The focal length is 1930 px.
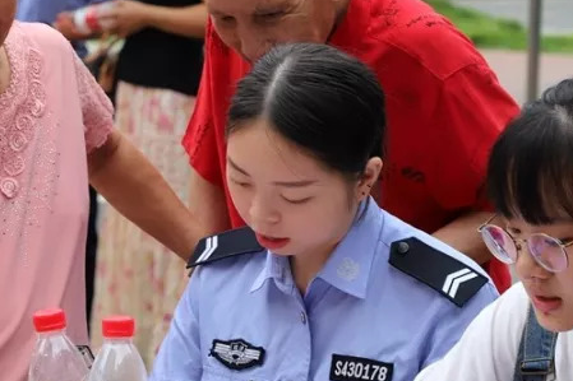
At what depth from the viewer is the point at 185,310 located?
2832 mm

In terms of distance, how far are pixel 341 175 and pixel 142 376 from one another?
459mm

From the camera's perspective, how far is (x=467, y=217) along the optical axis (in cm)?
327

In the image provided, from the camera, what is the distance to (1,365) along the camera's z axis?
284 centimetres

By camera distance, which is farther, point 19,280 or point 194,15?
point 194,15

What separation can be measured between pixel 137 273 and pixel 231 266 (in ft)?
9.97

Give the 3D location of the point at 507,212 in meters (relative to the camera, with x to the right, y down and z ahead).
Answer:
(0.26, 0.03, 2.28)

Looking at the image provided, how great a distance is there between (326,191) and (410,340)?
0.82 ft

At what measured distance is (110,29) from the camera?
230 inches

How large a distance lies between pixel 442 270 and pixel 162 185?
0.70 meters

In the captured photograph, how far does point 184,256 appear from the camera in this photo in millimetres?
3268

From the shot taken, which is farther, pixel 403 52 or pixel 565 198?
pixel 403 52

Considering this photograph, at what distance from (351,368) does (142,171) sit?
0.70 metres

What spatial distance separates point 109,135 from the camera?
3.18m

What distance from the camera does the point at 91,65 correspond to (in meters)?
6.28

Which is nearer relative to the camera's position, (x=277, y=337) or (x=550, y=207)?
(x=550, y=207)

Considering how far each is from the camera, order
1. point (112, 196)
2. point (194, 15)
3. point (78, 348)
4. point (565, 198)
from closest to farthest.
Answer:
point (565, 198) < point (78, 348) < point (112, 196) < point (194, 15)

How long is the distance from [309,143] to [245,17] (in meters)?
0.51

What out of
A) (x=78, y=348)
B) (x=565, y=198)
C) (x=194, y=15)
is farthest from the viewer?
(x=194, y=15)

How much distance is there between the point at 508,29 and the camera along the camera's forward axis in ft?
62.8

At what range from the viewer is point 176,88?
585 centimetres

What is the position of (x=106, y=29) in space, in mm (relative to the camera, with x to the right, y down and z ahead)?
(-545, -487, 5829)

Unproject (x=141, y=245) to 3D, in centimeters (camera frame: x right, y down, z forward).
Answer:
(-44, 16, 579)
